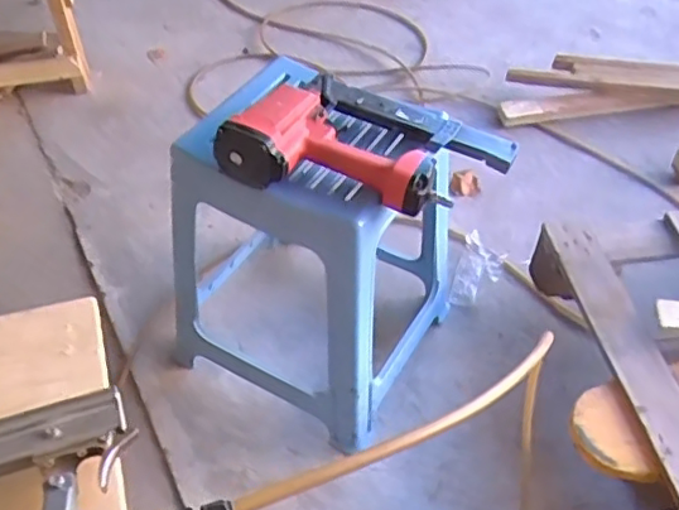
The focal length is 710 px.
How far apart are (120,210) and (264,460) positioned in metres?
0.606

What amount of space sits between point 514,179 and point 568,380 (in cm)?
42.5

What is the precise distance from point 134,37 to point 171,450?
3.656 feet

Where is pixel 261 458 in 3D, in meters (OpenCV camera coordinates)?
(-0.122, 0.320, 1.111)

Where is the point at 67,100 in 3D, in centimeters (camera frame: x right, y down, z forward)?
(-61.7, -35.1, 160.4)

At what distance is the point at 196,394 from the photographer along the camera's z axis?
116.9cm

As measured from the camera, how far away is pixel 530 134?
1.456m

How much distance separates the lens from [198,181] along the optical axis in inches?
35.61

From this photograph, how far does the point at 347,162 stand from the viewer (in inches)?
33.62

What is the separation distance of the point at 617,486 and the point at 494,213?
0.581 meters

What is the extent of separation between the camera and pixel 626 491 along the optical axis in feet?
3.391

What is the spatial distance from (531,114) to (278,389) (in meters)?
0.804

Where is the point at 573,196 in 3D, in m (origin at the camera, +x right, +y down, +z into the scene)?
(0.457, -0.115, 1.380)

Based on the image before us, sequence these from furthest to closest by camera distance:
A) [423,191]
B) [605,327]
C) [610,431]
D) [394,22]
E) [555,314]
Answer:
[394,22] > [555,314] > [605,327] > [610,431] > [423,191]

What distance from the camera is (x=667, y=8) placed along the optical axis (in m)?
1.755

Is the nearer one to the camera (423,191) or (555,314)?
(423,191)

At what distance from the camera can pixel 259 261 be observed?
1313 mm

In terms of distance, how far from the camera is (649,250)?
116.5 centimetres

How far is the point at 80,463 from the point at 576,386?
975mm

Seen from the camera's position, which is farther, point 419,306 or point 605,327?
point 419,306

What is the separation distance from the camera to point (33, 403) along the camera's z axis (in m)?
0.519

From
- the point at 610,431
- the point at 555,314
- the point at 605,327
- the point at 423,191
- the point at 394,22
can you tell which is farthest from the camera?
the point at 394,22

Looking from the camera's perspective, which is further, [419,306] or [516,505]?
[419,306]
